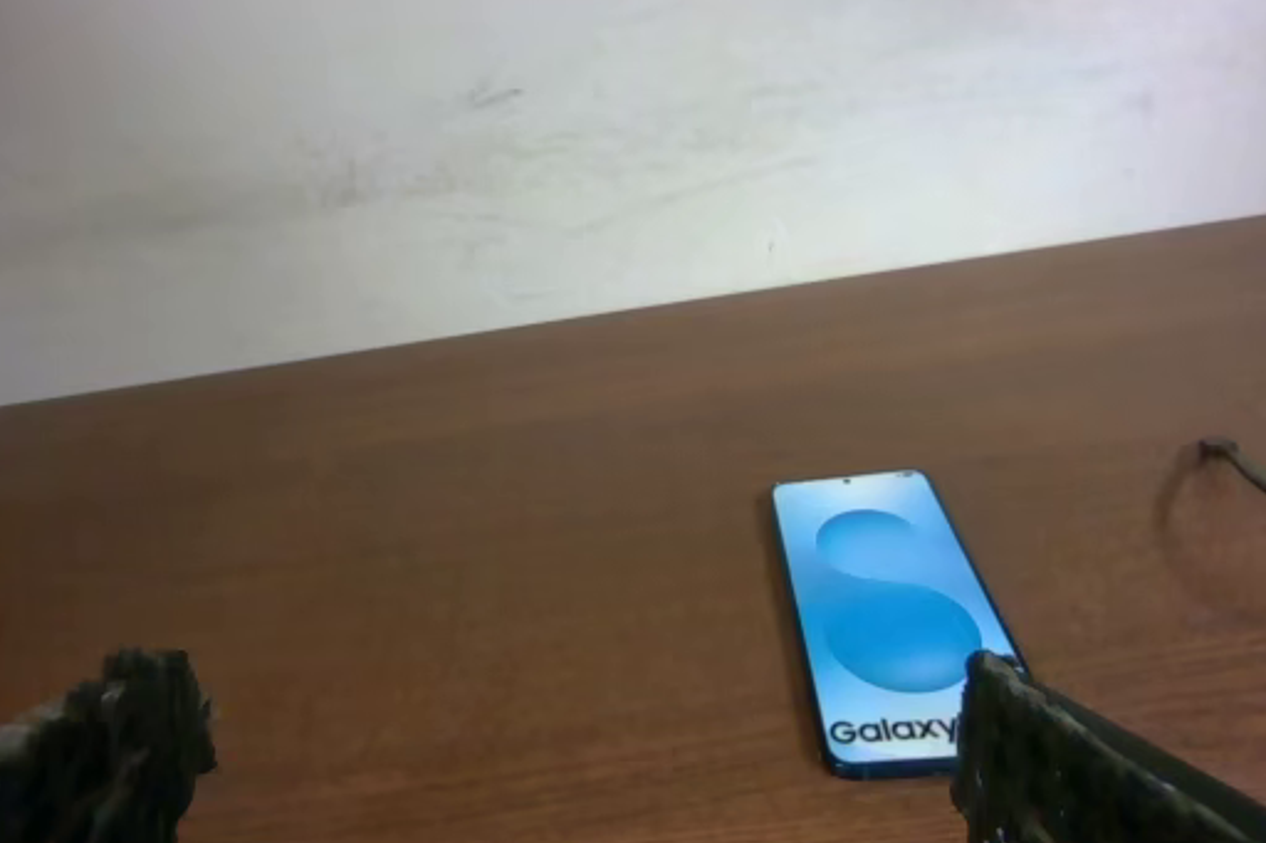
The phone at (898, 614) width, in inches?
3.0 inches.
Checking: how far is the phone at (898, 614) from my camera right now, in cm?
31.3 centimetres.
